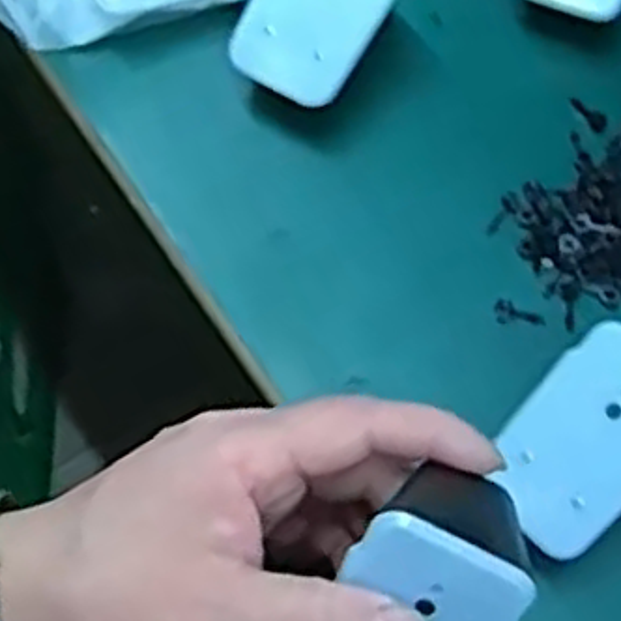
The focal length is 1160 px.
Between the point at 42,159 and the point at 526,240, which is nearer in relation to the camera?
the point at 526,240

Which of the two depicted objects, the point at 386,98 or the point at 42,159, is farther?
the point at 42,159

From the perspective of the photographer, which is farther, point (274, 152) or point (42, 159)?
point (42, 159)

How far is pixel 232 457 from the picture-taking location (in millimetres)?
301

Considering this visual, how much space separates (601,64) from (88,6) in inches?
7.63

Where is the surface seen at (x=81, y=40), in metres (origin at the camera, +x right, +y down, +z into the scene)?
(-0.085, -0.102, 0.449)

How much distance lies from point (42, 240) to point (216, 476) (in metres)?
0.654

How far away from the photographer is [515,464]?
1.198 ft

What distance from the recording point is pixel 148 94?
1.478ft

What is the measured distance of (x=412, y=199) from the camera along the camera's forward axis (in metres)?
0.431

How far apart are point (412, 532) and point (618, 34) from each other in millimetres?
251

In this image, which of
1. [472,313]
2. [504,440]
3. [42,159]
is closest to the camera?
[504,440]

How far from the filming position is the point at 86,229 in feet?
3.020

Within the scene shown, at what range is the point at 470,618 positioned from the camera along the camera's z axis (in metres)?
0.289

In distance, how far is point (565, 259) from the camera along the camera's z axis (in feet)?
1.355

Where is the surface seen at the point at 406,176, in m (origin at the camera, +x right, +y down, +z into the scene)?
(0.036, -0.050, 0.435)

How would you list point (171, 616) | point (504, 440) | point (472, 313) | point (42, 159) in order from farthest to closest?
point (42, 159), point (472, 313), point (504, 440), point (171, 616)

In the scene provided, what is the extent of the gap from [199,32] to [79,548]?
0.231 metres

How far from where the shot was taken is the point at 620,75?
17.33 inches

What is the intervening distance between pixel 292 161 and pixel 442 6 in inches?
3.49

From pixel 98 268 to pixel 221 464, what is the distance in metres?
0.645

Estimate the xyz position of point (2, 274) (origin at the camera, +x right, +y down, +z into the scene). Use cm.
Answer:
(-23.3, -2.8, 92.3)

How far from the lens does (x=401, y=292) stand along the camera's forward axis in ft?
1.374
